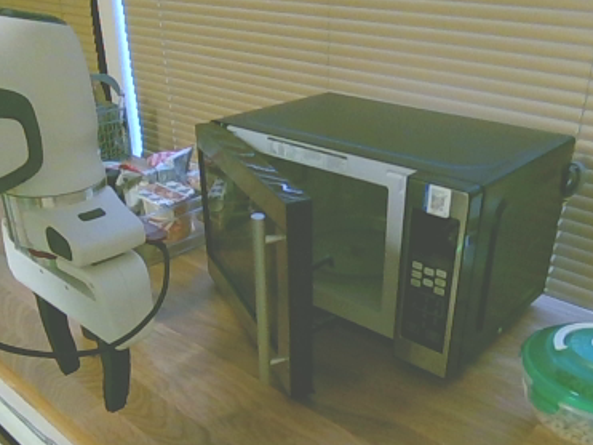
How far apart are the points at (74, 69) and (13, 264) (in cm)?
22.8
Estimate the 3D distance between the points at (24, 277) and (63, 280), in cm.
8.3
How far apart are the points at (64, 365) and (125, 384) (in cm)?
9.4
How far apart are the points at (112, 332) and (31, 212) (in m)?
0.113
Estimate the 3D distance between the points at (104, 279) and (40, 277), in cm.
12.3
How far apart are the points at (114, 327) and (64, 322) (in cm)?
15.2
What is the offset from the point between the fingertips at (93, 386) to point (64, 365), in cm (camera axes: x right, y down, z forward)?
-3.4, -2.0, 1.3
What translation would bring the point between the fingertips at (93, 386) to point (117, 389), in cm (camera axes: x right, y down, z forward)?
3.7, -0.2, -4.3
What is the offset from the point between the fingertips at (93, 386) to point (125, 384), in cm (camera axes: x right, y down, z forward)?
4.3, -0.6, -3.7
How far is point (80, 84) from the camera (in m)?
0.476
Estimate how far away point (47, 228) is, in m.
0.490
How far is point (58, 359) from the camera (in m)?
0.641
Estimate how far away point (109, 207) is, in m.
0.517
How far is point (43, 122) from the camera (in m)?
0.462
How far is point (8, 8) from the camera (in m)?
0.442
